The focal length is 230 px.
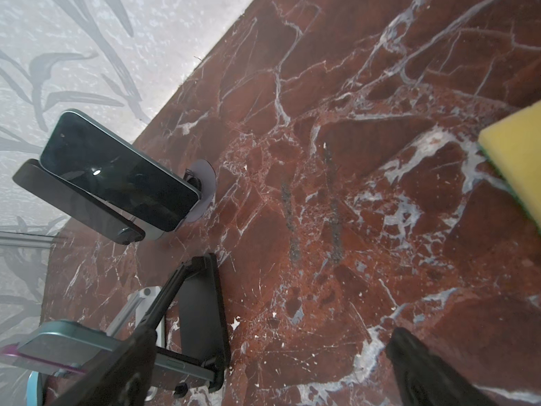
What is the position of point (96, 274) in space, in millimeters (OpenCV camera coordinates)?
(-355, 136, 477)

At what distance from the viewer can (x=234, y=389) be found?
0.233m

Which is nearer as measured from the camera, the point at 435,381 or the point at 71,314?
the point at 435,381

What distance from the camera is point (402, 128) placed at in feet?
0.633

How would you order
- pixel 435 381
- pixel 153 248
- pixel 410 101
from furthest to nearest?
1. pixel 153 248
2. pixel 410 101
3. pixel 435 381

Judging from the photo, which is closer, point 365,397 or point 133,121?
point 365,397

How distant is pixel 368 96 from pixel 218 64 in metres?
0.260

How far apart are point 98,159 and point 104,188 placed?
0.106 ft

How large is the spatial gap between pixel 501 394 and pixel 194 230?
30.7cm

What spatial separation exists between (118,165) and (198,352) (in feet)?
0.680

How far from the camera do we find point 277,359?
0.698ft

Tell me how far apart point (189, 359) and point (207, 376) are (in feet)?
0.082

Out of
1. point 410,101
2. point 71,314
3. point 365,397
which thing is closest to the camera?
point 365,397

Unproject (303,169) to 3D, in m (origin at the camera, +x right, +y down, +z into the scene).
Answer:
(0.033, -0.031, 0.240)

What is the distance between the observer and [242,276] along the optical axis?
0.257 meters

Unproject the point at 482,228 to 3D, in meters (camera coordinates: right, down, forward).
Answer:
(0.136, 0.015, 0.152)

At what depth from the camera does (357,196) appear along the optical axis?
0.665ft

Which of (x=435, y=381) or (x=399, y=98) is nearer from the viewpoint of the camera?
(x=435, y=381)

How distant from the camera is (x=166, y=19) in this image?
382 millimetres

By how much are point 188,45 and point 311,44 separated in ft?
0.870

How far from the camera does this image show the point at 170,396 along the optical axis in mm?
281

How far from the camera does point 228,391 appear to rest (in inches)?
9.31

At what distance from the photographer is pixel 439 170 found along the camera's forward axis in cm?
17.2
